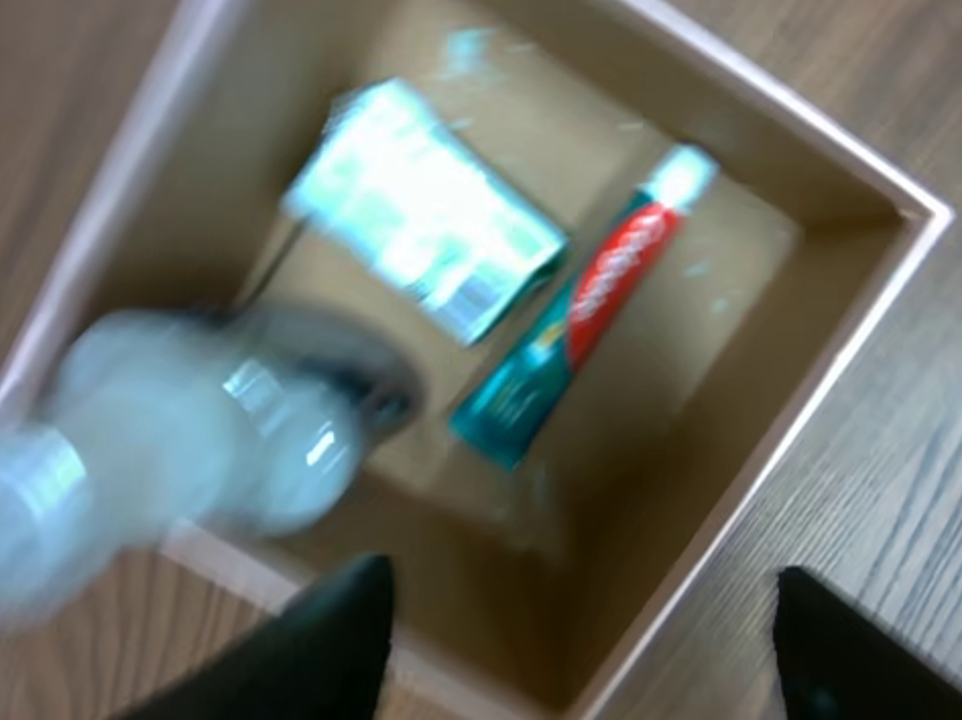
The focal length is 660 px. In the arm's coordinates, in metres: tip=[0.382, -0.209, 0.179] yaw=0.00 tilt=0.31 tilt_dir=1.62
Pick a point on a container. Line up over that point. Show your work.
Container: pixel (574, 78)
Spot straight below the gripper: (584, 375)
Offset right in the image: about -0.005 m
Offset up in the image: about 0.118 m
Image right, in the arm's axes = (cos(yaw), sin(yaw)) = (cos(0.00), sin(0.00)) = (1.000, 0.000)
Image up, in the arm's axes = (-sin(yaw), cos(yaw)) = (0.000, 1.000)
Move = offset right * image right + offset up * image up = -0.005 * (1.000, 0.000) + 0.118 * (0.000, 1.000) = (-0.005, 0.118) m
New position = tip + move = (0.382, -0.209) + (-0.005, 0.118) = (0.377, -0.091) m
Distance to move = sqrt((-0.005)^2 + 0.118^2) = 0.118 m
Lined up before moving (within 0.02 m)? 0.118 >= 0.02, so no
